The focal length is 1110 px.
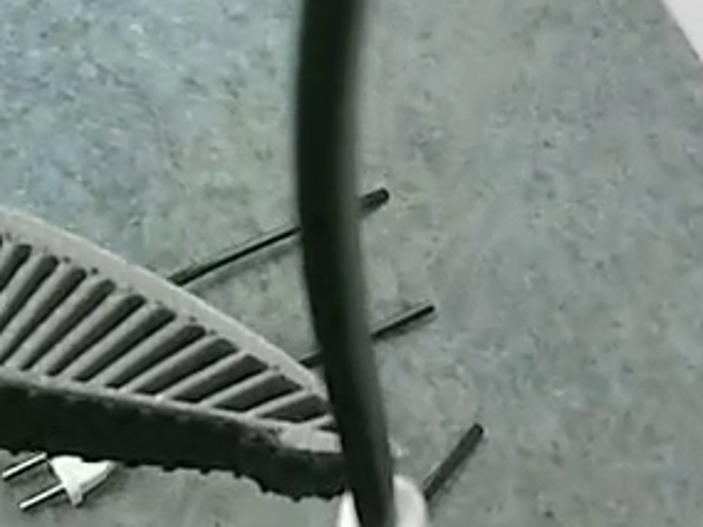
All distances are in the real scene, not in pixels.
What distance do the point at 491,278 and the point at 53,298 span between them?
1.191ft

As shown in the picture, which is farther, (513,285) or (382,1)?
(382,1)

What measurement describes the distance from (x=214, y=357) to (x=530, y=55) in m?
0.467

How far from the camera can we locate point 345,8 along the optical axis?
77 mm

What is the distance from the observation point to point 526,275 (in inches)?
19.49

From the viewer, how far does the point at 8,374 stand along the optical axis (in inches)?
5.27

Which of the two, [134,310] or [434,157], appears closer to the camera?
[134,310]

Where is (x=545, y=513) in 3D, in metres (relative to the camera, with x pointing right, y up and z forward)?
(0.076, -0.098, 0.429)

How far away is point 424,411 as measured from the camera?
0.441 meters

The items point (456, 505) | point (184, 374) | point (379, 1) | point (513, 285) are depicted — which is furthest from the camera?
point (379, 1)

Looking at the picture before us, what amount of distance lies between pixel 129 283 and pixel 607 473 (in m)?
0.344

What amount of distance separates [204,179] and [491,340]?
0.136 metres

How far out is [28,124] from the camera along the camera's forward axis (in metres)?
0.468

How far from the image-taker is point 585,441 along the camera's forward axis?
0.454 meters

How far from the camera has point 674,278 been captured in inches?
20.45

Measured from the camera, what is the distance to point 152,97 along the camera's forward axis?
493 millimetres

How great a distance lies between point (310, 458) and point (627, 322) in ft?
1.265

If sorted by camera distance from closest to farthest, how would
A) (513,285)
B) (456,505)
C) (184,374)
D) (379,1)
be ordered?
1. (184,374)
2. (456,505)
3. (513,285)
4. (379,1)

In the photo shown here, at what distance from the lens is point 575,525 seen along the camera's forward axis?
0.429m

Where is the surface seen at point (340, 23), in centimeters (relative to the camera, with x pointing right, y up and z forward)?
(-0.1, 1.6, 7.8)

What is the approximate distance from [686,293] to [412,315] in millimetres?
142

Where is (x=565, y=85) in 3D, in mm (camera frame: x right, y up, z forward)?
(109, 91, 573)
